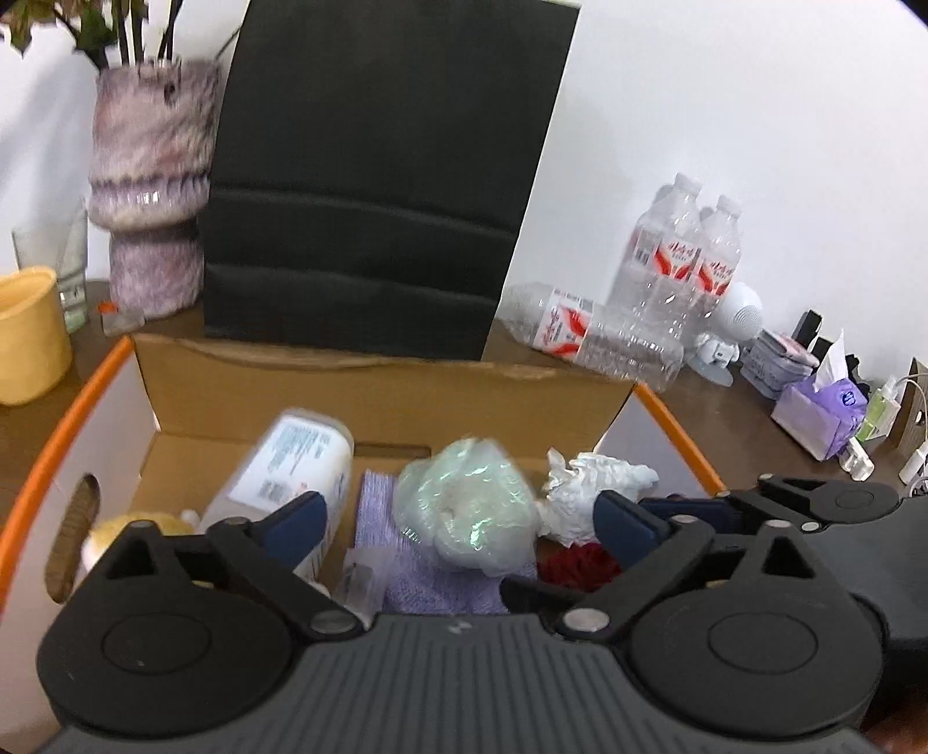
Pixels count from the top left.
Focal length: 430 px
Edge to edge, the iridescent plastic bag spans 0.060 metres.
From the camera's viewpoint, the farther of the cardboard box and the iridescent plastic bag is the cardboard box.
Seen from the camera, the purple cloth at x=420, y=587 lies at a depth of 0.177 metres.
